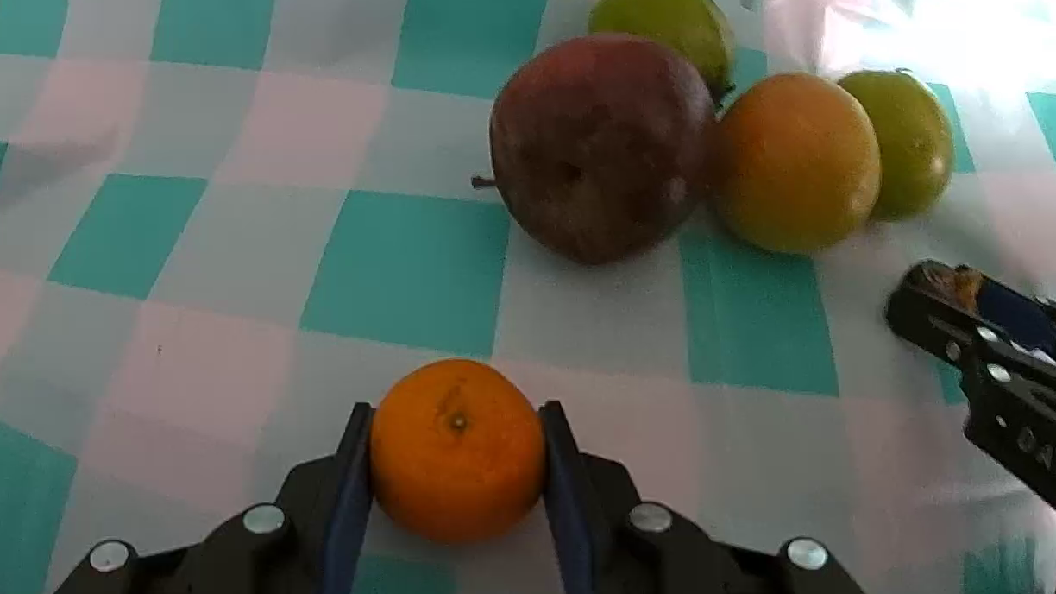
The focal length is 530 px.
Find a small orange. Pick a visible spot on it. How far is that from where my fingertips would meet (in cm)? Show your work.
Where the fingertips would meet: at (457, 429), depth ≈ 13.1 cm
Small orange: at (459, 451), depth ≈ 9.2 cm
Forward = object depth - fingertip depth = 9.2 - 13.1 = -3.9 cm
Right of the fingertips ≈ 0.0 cm
Down from the fingertips ≈ -0.6 cm
Distance = √(forward² + right² + down²) = √((-3.9)² + 0.0² + (-0.6)²) = 3.9 cm
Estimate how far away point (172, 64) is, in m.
0.185
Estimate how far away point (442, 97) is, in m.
0.191
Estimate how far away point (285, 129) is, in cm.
18.1
